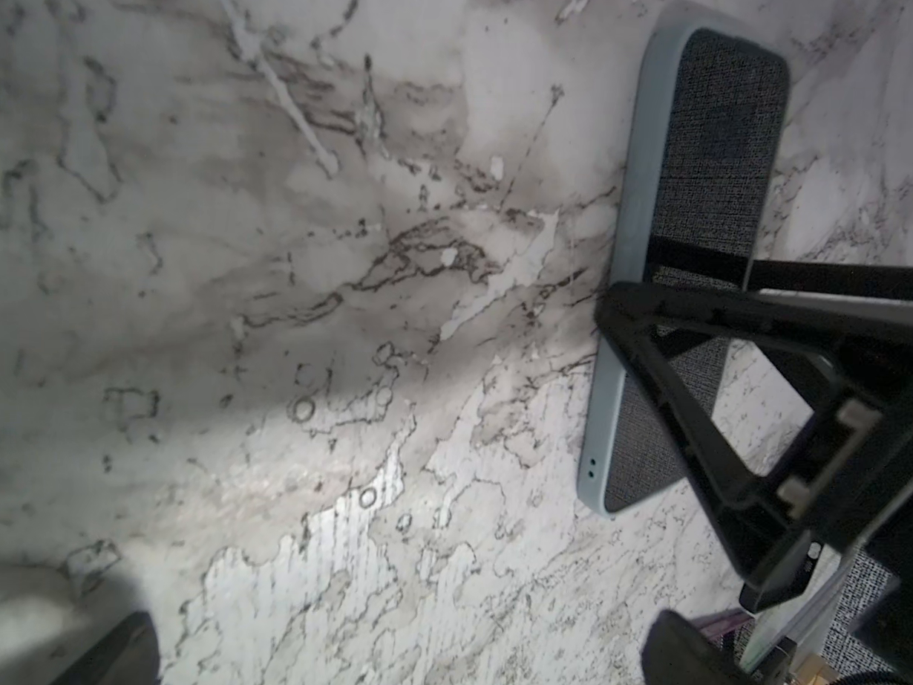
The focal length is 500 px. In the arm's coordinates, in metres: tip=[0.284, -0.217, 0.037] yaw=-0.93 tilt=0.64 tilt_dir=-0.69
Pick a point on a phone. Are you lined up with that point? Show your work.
Phone: pixel (690, 131)
Spot straight below the gripper: (313, 549)
Error right in the picture ~ 0.121 m
Error up in the picture ~ 0.091 m
Picture right, in the arm's axes = (cos(yaw), sin(yaw)) = (cos(-0.93), sin(-0.93)) = (0.598, -0.802)
Picture up, in the arm's axes = (-sin(yaw), cos(yaw)) = (0.802, 0.598)
Move = error right * picture right + error up * picture up = 0.121 * (0.598, -0.802) + 0.091 * (0.802, 0.598) = (0.145, -0.043) m
New position = tip + move = (0.284, -0.217) + (0.145, -0.043) = (0.429, -0.260) m
Length of the move = sqrt(0.145**2 + (-0.043)**2) = 0.151 m
Lined up (within 0.02 m)? 0.151 >= 0.02, so no
